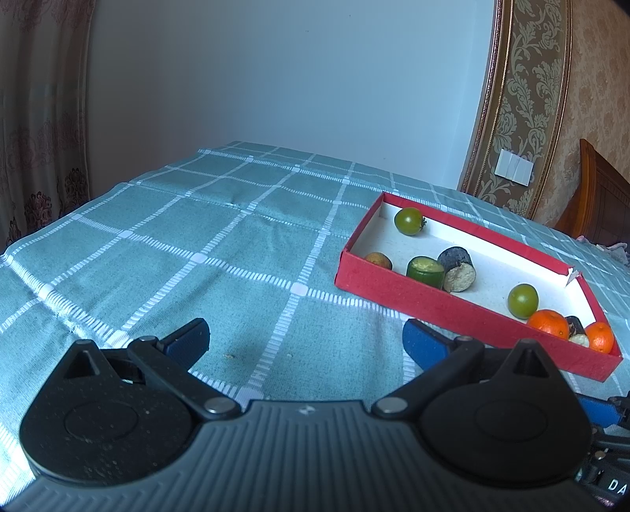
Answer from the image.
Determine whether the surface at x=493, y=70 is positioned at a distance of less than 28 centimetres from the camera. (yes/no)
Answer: No
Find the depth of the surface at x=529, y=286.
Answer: 22.6 centimetres
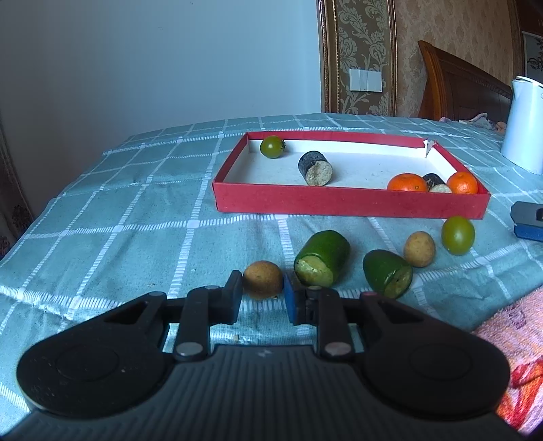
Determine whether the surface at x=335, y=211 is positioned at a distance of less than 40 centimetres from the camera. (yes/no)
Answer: Yes
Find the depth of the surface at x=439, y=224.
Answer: 22.2 centimetres
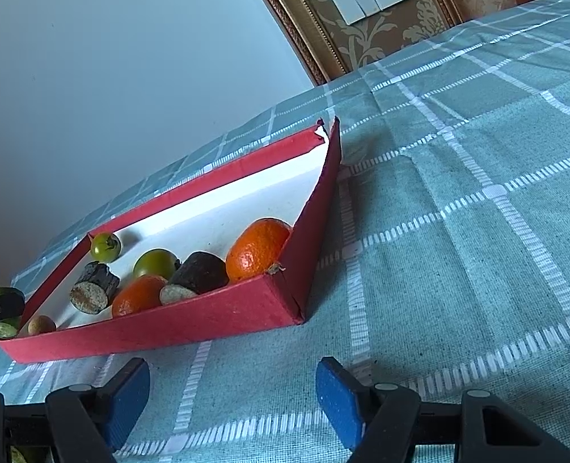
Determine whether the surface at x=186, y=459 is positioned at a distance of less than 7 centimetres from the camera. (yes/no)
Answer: No
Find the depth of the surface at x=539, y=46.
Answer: 36.5 centimetres
